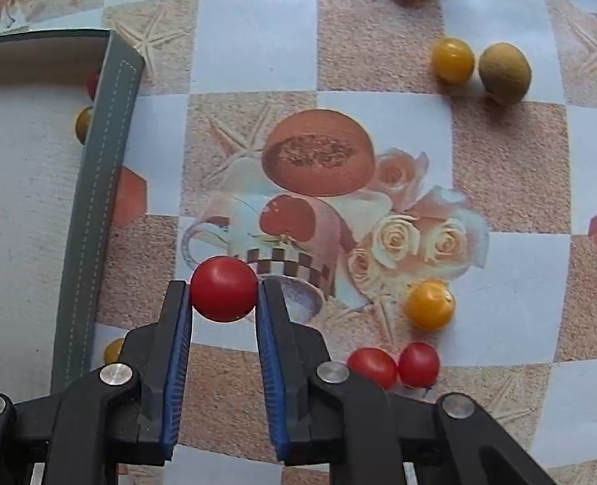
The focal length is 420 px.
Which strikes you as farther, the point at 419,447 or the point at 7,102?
the point at 7,102

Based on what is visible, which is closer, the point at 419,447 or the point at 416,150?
the point at 419,447

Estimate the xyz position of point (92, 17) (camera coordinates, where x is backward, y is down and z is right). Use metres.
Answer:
(-0.209, -0.140, -0.125)

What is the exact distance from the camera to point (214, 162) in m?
0.200

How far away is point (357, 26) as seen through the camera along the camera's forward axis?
0.621 ft

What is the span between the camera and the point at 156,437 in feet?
0.211

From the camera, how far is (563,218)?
0.178 metres

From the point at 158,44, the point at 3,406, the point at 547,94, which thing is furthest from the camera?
the point at 158,44

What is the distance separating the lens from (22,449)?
5.8 centimetres

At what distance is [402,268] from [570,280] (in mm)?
91

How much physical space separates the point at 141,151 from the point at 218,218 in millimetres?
57

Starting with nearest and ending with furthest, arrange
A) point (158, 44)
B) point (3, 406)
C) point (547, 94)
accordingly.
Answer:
point (3, 406) → point (547, 94) → point (158, 44)

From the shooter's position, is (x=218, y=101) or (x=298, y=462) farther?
(x=218, y=101)

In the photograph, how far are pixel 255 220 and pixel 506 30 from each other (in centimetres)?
16.5

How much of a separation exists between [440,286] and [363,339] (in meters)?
0.044

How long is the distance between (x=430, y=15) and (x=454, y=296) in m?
0.138

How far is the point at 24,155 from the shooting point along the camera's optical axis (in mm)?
212

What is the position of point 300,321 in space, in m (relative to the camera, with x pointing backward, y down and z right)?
(-0.197, 0.038, 0.002)

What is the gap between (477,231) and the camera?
0.604ft

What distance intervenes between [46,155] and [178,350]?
0.613 ft

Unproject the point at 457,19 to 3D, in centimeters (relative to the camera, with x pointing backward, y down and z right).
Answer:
(-18.2, -10.9, 8.7)

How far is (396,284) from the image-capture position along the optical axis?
19.0 centimetres

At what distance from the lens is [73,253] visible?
0.176 meters
